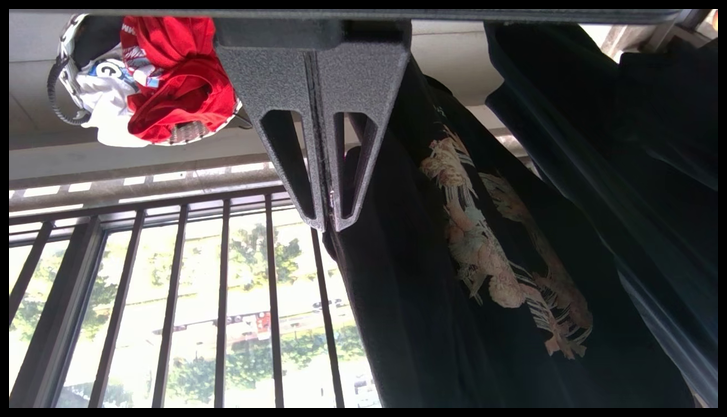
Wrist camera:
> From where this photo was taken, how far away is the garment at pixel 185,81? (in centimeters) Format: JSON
{"value_cm": 78.0}
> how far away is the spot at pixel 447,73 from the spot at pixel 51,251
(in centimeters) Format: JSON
{"value_cm": 141.7}
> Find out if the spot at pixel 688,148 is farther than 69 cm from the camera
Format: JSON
{"value": false}
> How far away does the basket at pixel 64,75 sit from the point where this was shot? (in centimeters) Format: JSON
{"value_cm": 74.6}
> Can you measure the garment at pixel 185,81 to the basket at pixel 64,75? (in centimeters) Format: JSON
{"value_cm": 24.3}
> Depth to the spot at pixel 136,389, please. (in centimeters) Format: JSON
{"value_cm": 79.2}
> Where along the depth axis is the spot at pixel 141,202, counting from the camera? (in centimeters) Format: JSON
{"value_cm": 110.5}
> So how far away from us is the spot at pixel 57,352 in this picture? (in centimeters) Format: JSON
{"value_cm": 84.4}
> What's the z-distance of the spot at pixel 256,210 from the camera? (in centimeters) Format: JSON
{"value_cm": 116.6}
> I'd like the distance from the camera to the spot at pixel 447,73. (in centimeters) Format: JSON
{"value_cm": 135.3}
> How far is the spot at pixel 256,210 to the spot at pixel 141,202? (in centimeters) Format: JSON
{"value_cm": 34.6}
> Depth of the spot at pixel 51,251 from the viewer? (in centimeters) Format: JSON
{"value_cm": 103.6}
